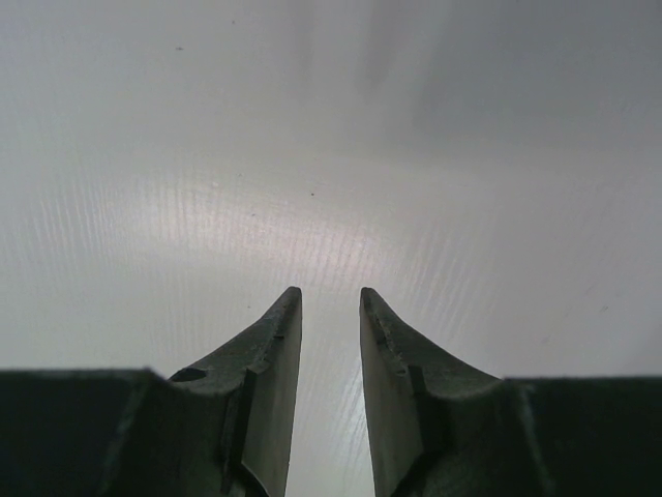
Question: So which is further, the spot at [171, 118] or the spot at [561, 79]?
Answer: The spot at [171, 118]

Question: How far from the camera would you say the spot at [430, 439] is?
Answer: 52mm

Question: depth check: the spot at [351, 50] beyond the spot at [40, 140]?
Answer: No

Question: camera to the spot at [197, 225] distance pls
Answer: 209mm

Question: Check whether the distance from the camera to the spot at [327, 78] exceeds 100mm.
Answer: Yes

